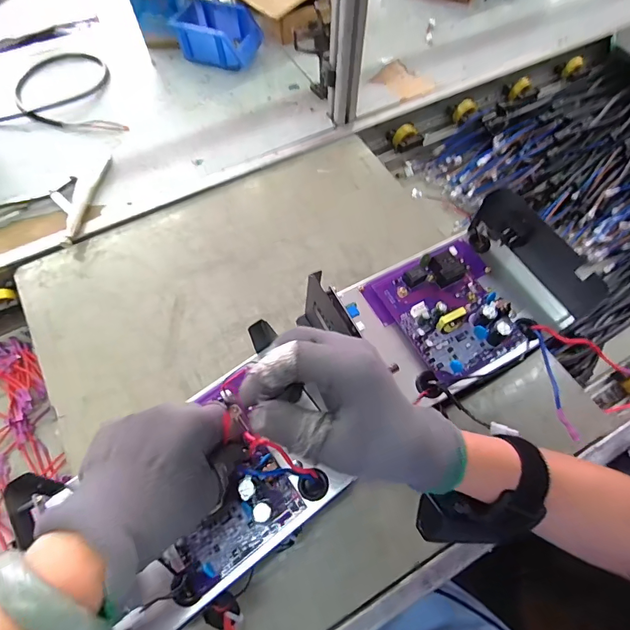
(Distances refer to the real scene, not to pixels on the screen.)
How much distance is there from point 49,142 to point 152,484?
715mm

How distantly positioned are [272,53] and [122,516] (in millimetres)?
895

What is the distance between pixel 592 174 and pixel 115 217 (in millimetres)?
849

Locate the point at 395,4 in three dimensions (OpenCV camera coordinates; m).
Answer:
(0.186, -0.722, 0.928)

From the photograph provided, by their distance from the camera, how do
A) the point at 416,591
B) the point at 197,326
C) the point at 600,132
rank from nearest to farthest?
1. the point at 416,591
2. the point at 197,326
3. the point at 600,132

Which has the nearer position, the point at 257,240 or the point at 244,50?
the point at 257,240

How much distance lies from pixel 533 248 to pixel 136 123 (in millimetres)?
701

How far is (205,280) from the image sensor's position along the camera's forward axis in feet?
1.924

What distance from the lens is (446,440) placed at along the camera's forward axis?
26.1cm

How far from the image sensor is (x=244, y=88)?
76.6 cm

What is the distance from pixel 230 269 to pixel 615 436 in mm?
539

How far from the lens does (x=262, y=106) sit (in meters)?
0.745

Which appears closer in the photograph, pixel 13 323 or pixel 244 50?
pixel 13 323

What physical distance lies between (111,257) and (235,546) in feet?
1.536

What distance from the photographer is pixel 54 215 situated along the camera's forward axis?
0.619 metres

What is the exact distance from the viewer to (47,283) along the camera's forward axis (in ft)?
1.905

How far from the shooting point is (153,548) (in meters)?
0.219

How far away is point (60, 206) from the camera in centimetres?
62.3

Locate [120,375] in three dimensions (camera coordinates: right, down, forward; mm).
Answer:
(-256, 80, 525)

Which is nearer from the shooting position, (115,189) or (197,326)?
(197,326)

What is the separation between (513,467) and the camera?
0.892ft

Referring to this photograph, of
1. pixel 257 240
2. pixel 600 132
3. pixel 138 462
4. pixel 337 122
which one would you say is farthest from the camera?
pixel 600 132

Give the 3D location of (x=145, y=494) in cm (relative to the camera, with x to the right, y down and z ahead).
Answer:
(-9.6, 10.2, 22.6)
